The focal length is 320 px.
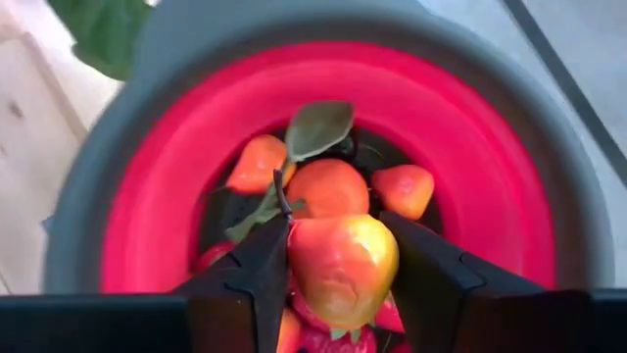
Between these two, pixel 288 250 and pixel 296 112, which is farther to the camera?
pixel 296 112

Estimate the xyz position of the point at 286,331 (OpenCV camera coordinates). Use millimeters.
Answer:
(-12, 77, 156)

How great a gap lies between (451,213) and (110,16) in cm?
19.7

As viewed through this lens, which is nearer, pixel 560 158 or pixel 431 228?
pixel 560 158

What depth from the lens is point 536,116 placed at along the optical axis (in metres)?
0.127

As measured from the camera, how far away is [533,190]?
0.454 feet

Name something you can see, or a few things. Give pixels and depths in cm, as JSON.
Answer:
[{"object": "red-yellow apple", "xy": [342, 257], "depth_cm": 8.3}]

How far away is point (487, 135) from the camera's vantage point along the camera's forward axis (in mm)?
145

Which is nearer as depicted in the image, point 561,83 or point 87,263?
point 87,263

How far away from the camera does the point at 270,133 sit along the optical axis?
16.7 centimetres

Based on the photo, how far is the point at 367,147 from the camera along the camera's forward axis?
18.1cm

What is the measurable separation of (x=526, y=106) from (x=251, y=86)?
0.115 meters

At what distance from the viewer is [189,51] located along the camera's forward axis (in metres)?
0.112

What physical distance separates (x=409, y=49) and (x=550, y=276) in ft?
0.370

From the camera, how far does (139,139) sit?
116 millimetres

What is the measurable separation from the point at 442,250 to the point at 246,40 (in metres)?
0.098

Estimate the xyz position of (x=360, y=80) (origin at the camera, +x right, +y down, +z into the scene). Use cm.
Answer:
(2.3, -4.4, 15.0)

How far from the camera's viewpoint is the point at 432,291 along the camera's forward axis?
7.1 centimetres
